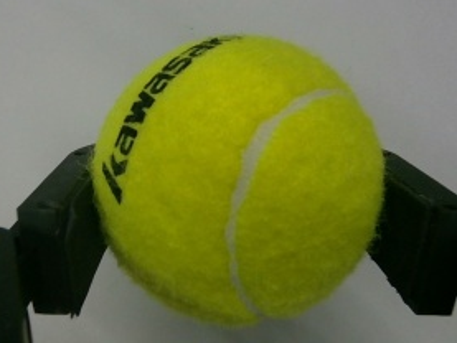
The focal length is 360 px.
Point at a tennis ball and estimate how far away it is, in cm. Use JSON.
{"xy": [236, 165], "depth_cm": 6.1}
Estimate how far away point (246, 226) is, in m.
0.062
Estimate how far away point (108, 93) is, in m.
0.166
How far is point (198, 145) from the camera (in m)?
0.063
